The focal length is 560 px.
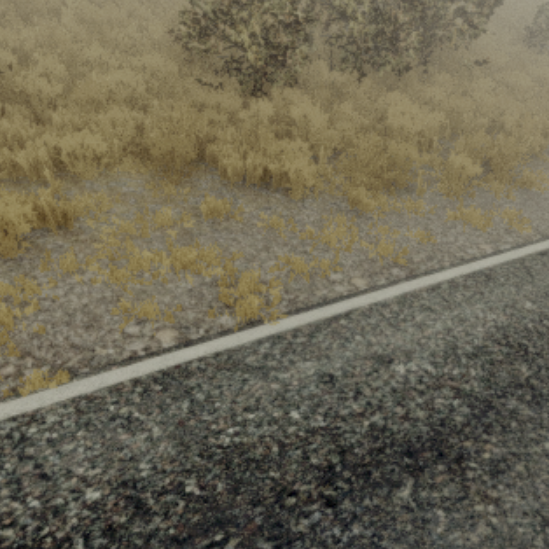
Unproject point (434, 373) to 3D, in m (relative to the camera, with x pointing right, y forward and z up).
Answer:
(1.53, 5.12, -0.95)

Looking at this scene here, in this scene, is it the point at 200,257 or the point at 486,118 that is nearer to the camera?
the point at 200,257

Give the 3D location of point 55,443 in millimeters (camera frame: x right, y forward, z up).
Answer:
(-1524, 4076, -1213)

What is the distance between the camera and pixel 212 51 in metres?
10.3

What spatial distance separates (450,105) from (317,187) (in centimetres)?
480

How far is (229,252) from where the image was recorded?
6675 mm

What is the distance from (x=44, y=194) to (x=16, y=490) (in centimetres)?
347

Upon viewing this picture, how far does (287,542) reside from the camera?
3.52 metres

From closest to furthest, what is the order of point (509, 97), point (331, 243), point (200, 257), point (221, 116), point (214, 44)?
point (200, 257)
point (331, 243)
point (221, 116)
point (214, 44)
point (509, 97)

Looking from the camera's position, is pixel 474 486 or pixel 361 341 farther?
pixel 361 341

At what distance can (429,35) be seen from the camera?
13.2 m

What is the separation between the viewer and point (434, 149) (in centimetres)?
1011

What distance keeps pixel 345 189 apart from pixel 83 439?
5.30m

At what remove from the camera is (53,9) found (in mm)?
12069

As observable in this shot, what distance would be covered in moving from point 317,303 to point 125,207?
8.62ft

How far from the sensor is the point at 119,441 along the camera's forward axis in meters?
4.13

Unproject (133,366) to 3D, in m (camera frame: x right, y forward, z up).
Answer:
(-1.14, 4.82, -0.79)

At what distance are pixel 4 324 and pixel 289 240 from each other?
3231 mm

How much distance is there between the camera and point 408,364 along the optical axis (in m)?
5.19

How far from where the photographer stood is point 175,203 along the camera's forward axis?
24.2ft

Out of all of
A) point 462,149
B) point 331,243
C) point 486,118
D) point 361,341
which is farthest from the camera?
point 486,118

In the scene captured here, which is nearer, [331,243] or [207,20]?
[331,243]

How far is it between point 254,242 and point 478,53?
37.0 feet
